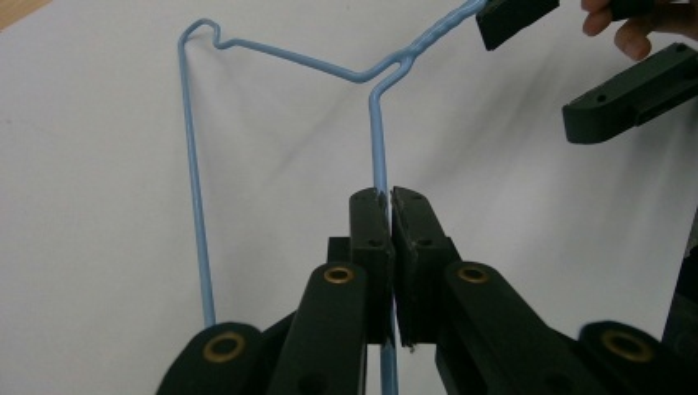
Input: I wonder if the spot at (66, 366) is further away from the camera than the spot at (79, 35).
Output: No.
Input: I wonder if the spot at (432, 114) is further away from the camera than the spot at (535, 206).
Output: Yes.
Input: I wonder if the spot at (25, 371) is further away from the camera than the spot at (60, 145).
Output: No.
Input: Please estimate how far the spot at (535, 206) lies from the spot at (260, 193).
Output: 0.162 metres.
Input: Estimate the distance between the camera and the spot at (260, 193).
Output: 0.215 metres.
